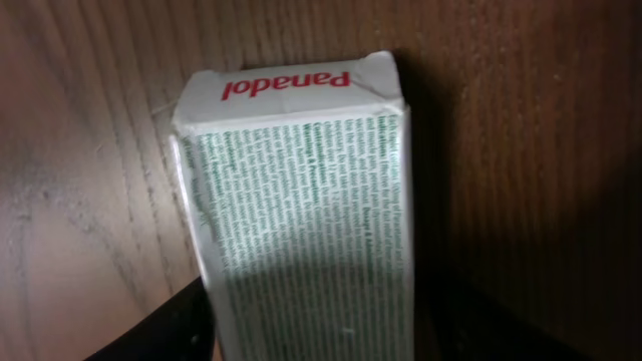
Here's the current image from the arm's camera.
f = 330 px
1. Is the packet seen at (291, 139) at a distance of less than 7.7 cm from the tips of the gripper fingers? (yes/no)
yes
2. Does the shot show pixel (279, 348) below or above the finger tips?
below
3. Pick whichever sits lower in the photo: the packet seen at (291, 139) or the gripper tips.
the gripper tips
